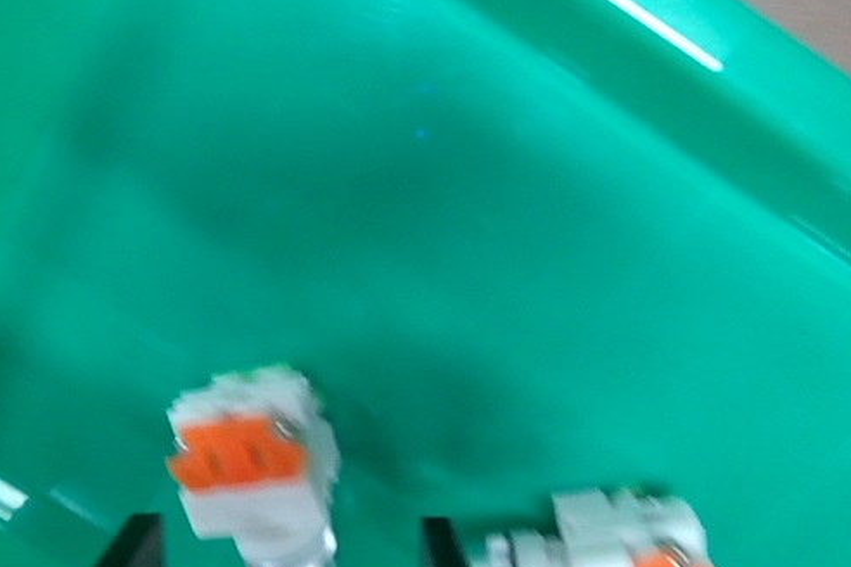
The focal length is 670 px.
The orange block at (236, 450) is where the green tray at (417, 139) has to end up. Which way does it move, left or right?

Left.

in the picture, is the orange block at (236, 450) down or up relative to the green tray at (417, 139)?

Down.

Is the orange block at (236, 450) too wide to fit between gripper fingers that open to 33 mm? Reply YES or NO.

NO.

